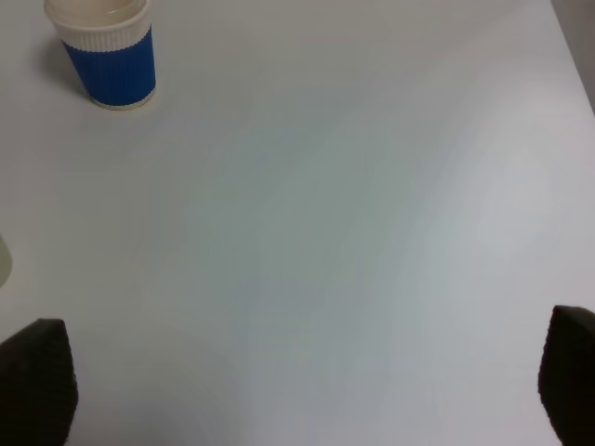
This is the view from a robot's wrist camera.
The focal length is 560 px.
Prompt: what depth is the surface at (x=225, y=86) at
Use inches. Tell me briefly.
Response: The distance from the camera to the surface at (x=225, y=86) is 20.3 inches.

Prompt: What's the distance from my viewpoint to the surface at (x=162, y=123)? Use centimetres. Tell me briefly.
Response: The surface at (x=162, y=123) is at a depth of 48.2 centimetres.

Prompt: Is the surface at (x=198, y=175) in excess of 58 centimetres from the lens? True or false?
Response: false

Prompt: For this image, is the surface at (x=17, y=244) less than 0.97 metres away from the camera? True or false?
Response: true

